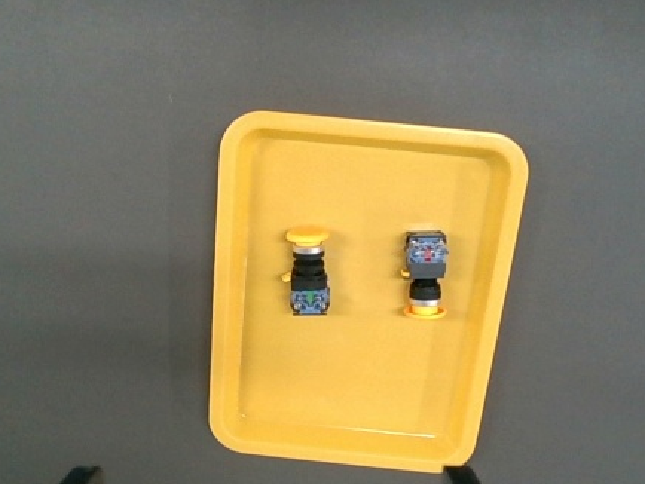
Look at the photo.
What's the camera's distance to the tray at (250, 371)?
57.8cm

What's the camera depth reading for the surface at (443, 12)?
50.5cm

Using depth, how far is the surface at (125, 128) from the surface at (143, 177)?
4.7cm

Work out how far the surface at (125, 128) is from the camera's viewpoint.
53.0cm

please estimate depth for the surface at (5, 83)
52.3cm

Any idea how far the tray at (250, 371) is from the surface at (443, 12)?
37.8cm

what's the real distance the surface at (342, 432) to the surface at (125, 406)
23.1cm

